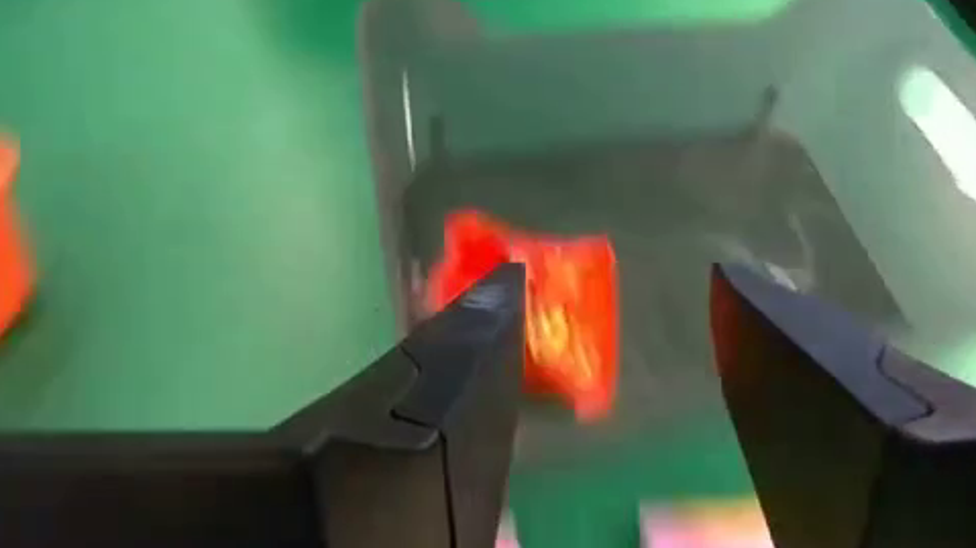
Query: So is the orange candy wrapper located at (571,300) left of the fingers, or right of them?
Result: The orange candy wrapper located at (571,300)? left.
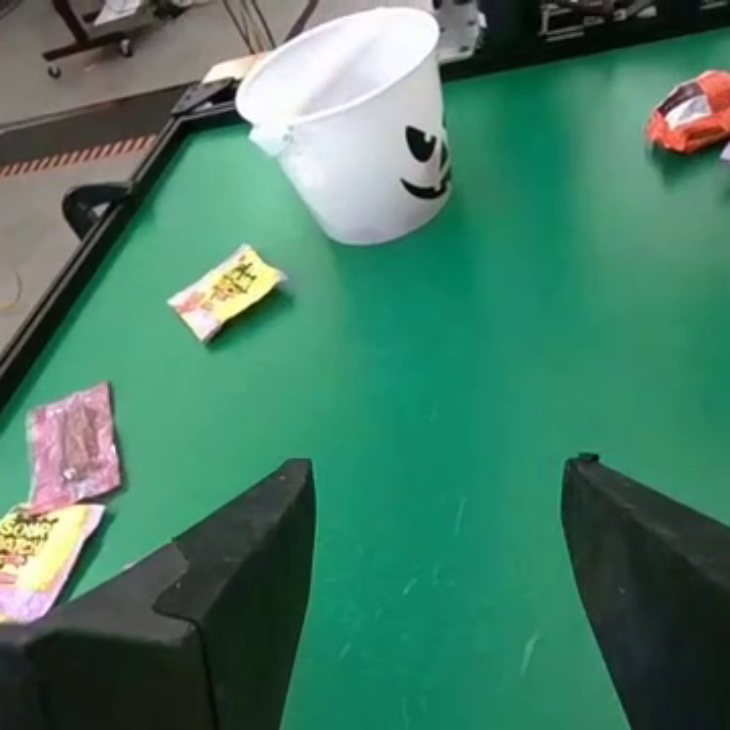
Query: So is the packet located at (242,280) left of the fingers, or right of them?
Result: The packet located at (242,280)? left.
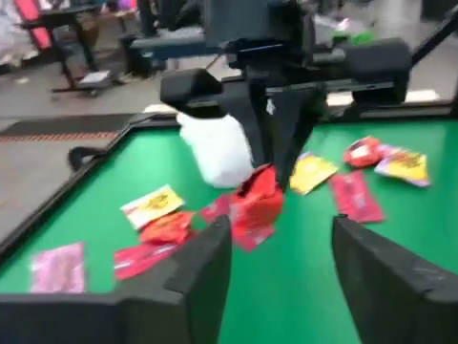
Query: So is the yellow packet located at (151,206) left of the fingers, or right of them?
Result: The yellow packet located at (151,206)? left.
